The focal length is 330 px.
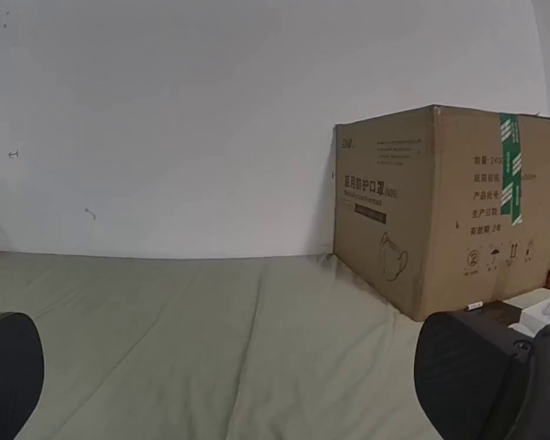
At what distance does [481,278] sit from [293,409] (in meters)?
0.594

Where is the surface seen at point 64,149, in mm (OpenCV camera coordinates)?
(-775, -240, 1046)

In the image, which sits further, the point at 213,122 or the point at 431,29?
the point at 431,29

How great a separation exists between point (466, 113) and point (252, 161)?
29.67 inches

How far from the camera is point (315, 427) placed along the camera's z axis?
433 mm

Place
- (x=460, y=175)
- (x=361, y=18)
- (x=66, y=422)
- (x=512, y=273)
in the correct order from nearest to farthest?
(x=66, y=422)
(x=460, y=175)
(x=512, y=273)
(x=361, y=18)

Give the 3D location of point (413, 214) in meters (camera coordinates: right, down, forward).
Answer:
(0.337, -0.005, 0.780)

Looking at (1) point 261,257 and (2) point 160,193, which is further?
(1) point 261,257

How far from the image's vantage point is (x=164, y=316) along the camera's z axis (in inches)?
29.31

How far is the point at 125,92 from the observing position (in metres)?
1.056

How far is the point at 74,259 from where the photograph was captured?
1.074 meters

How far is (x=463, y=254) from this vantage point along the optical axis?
742 mm

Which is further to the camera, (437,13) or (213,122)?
(437,13)

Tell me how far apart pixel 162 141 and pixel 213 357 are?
2.650 ft

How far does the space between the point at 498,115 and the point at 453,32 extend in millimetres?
905

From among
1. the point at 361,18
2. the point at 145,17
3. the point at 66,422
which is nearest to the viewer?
the point at 66,422

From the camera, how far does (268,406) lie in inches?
18.87

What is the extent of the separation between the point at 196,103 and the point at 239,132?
19.1 cm

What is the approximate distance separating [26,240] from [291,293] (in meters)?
1.028

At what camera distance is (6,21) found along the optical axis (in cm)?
87.2

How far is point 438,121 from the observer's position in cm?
66.7

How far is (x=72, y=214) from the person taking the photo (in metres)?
1.097

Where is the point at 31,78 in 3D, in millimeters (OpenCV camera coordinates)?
(-925, -515, 956)
